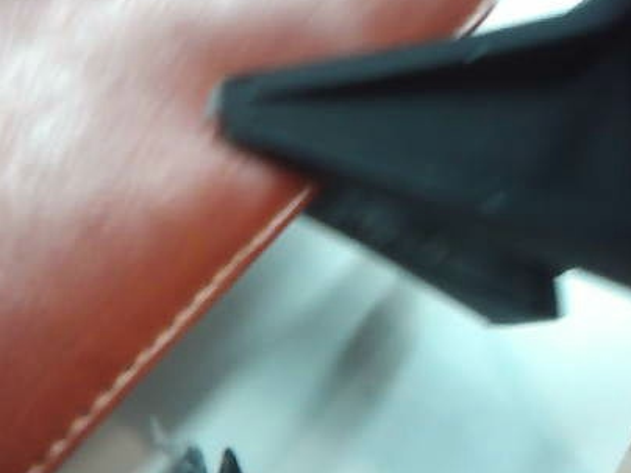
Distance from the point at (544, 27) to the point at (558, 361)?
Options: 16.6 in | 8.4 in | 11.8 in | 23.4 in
8.4 in
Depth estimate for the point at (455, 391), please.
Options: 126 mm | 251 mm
251 mm
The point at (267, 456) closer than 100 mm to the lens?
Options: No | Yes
No
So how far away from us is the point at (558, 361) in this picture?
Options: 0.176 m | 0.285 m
0.285 m
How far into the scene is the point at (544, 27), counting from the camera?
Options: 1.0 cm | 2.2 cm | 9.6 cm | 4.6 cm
9.6 cm
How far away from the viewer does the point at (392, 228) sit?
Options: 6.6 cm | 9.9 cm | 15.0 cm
15.0 cm
